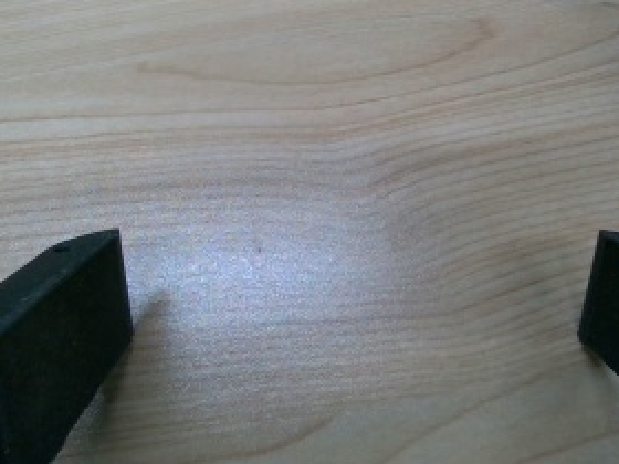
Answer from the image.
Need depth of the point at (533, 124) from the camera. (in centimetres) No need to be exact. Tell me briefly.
The point at (533, 124) is at a depth of 6cm.
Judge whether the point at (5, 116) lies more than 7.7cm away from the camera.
no
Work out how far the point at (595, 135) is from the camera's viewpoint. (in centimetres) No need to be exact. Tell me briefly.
The point at (595, 135) is at a depth of 6cm.
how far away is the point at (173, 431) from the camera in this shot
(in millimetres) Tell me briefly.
Measured from the camera, the point at (173, 431) is 46mm away.
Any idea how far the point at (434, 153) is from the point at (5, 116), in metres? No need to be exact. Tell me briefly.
The real-world distance between the point at (434, 153) and the point at (5, 116) is approximately 0.05m.
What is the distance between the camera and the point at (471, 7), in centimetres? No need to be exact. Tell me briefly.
From the viewpoint of this photo, the point at (471, 7) is 7cm away.
